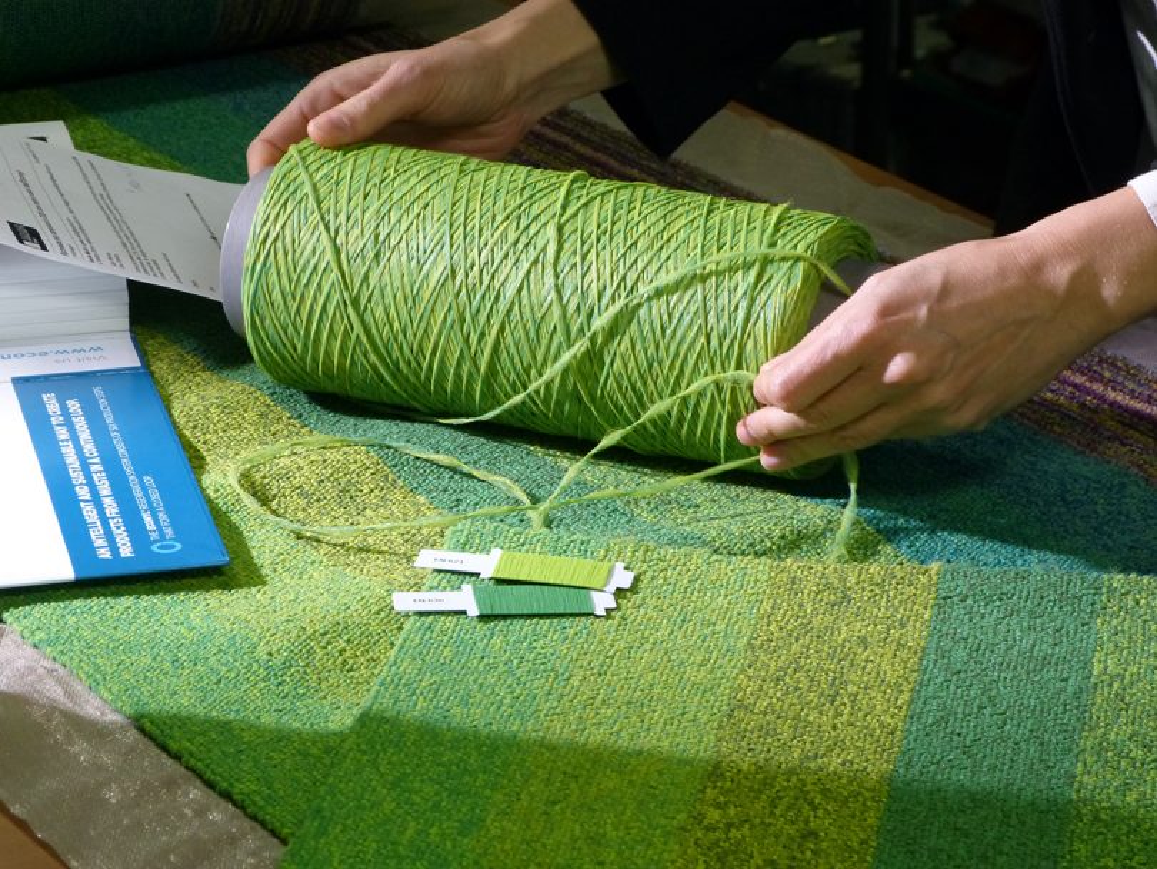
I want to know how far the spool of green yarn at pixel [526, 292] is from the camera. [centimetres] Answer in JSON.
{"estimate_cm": 108.2}
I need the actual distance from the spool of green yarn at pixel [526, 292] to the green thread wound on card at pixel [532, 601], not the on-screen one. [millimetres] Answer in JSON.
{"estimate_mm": 164}
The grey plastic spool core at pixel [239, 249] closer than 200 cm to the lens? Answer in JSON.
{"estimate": true}
